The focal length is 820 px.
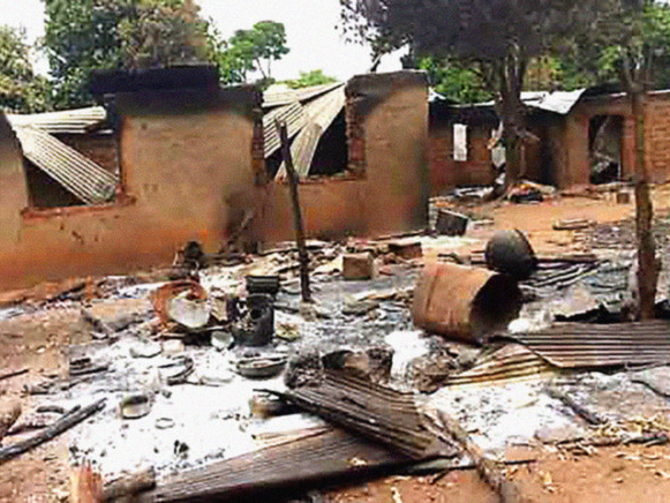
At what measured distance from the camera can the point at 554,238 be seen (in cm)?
1211

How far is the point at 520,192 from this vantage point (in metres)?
17.7

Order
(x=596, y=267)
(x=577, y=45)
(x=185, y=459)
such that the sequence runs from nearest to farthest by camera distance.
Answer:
1. (x=185, y=459)
2. (x=596, y=267)
3. (x=577, y=45)

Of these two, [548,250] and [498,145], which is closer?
[548,250]

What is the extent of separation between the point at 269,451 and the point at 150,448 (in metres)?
0.75

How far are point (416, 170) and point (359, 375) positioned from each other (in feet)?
25.6

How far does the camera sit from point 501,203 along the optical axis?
17.5m

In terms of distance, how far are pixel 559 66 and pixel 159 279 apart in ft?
62.6

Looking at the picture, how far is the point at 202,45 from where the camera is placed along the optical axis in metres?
22.9

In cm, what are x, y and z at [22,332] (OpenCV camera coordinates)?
(-312, 81, 815)

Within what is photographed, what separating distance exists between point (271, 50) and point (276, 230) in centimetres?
1803

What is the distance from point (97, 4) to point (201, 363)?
18363mm

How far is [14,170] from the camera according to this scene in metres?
10.5

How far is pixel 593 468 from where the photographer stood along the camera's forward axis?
4.32 m

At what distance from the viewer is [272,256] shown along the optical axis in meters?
11.5

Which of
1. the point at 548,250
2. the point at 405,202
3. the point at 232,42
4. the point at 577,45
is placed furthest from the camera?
the point at 232,42

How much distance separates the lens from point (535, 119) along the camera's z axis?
68.2 ft

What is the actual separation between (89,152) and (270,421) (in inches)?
456

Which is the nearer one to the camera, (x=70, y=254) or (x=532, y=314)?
(x=532, y=314)

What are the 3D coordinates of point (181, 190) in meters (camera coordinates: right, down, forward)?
(-2.17, -0.86, 11.59)

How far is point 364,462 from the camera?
14.5 ft

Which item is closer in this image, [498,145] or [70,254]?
[70,254]

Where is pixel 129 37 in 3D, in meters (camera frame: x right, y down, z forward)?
(-5.51, -5.75, 21.98)
